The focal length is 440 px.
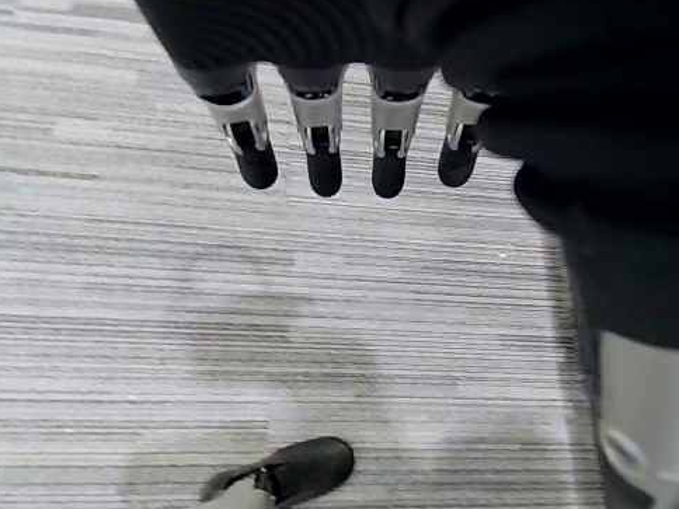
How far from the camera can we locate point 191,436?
0.549 m

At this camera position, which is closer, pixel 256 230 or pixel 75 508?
pixel 75 508

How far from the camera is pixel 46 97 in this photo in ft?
2.425

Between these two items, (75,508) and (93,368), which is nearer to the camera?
(75,508)

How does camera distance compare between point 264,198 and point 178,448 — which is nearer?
point 178,448

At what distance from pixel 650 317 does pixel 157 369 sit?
1.943 feet

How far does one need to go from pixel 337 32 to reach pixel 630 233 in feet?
0.186

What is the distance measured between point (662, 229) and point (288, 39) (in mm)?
68

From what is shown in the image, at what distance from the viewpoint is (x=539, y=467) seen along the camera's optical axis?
1.819ft

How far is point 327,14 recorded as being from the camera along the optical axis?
7.1 centimetres

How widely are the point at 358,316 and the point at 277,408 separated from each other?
0.539ft

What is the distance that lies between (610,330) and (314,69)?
0.280ft

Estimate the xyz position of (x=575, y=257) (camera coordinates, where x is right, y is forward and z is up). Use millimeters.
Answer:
(36, 64, 0)

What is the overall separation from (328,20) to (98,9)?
929mm

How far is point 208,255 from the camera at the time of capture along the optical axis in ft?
2.117

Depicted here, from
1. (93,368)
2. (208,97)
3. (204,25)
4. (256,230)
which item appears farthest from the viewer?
(256,230)

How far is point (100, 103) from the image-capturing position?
0.741m

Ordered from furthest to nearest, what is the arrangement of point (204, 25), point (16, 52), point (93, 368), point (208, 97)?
point (16, 52) > point (93, 368) > point (208, 97) > point (204, 25)

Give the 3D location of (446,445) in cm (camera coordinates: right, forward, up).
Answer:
(14.2, 55.9, -25.5)

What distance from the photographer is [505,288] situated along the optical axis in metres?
0.657

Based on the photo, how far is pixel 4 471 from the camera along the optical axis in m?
0.526

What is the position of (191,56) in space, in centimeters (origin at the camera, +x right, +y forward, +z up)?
(-2.7, 8.7, 3.6)

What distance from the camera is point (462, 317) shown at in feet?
2.074
